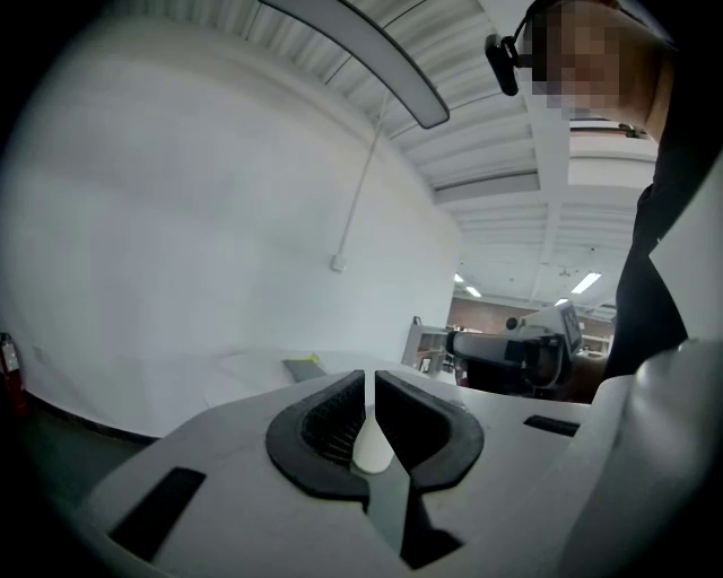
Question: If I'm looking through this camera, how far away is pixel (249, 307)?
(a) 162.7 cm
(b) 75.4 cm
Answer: b

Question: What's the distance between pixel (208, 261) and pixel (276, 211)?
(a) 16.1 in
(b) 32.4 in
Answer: a

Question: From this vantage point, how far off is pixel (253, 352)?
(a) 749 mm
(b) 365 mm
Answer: a

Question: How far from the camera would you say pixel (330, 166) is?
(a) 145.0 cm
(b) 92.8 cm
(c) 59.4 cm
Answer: b

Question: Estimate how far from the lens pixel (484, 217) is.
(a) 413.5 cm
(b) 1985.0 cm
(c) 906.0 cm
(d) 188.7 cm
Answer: d

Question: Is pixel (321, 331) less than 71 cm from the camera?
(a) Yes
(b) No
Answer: b

